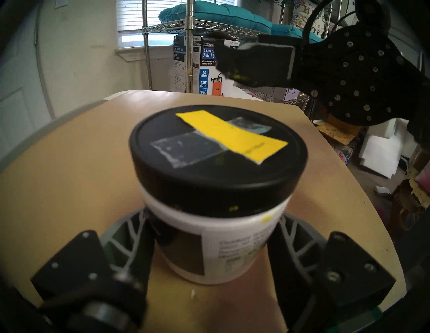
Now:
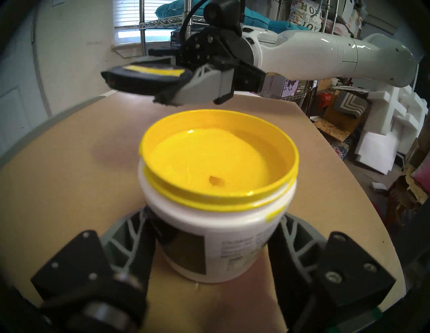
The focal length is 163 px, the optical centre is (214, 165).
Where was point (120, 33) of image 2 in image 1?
[123, 37]
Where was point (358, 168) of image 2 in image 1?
[362, 172]
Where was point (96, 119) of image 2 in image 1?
[98, 122]
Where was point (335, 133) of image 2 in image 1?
[338, 136]
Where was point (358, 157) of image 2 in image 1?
[361, 161]
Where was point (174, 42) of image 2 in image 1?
[177, 46]
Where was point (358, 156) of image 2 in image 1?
[361, 160]
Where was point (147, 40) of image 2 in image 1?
[150, 44]
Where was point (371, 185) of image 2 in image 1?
[375, 189]
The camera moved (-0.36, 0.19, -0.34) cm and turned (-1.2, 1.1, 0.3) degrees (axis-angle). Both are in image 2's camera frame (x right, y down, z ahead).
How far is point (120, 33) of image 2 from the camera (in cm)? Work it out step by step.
In image 1: (123, 37)
Lens distortion: too large to triangulate
Estimated depth ~ 76.8 cm
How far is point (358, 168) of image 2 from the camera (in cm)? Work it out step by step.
In image 1: (362, 172)
Lens distortion: too large to triangulate
Estimated depth ~ 160.9 cm
